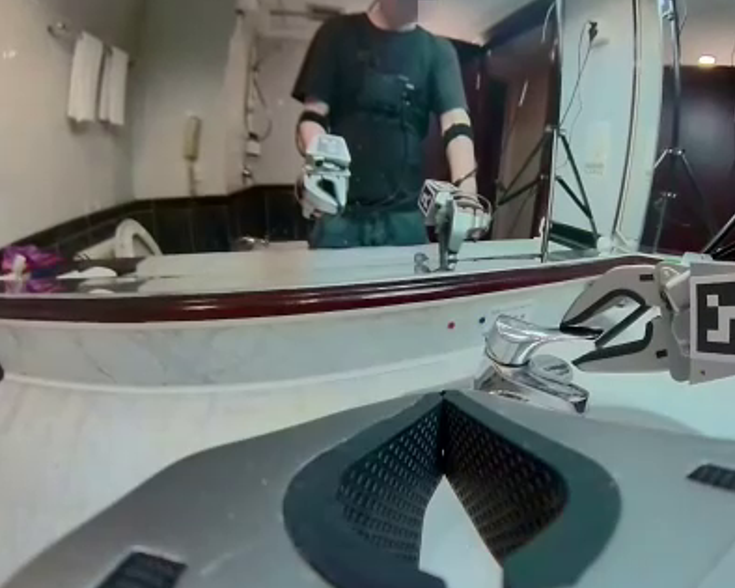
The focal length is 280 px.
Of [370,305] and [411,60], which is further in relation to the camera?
[411,60]

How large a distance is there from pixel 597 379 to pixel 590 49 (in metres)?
1.151

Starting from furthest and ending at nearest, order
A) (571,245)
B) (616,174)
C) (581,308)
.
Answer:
(571,245) → (616,174) → (581,308)

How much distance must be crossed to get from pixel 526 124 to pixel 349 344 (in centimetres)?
165.6

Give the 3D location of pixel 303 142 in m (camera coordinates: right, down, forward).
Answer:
(-0.186, -0.393, 0.697)

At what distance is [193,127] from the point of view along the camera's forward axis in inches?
52.12

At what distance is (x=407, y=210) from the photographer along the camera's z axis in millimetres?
900

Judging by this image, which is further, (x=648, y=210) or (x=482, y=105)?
(x=482, y=105)

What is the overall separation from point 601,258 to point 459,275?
1.096 ft

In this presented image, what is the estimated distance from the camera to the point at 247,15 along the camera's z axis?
1.166 m

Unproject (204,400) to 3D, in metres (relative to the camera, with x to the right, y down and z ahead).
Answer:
(-0.209, 0.136, 0.347)

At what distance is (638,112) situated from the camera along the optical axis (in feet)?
1.659

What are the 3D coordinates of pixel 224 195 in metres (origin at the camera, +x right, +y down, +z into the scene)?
(-0.831, -0.530, 1.528)

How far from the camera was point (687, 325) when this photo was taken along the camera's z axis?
0.135 m

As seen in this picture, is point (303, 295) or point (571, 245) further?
point (571, 245)

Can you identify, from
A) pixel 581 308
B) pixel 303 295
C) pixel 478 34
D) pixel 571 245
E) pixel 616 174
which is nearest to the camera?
pixel 581 308

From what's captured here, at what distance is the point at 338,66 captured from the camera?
26.70 inches

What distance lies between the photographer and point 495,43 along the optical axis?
4.047ft

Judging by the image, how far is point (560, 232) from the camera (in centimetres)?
90.2

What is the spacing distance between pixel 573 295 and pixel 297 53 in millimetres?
2277

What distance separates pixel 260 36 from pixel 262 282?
196.6 centimetres

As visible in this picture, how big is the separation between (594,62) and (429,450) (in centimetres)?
126.0

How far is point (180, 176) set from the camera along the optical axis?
142.1 cm
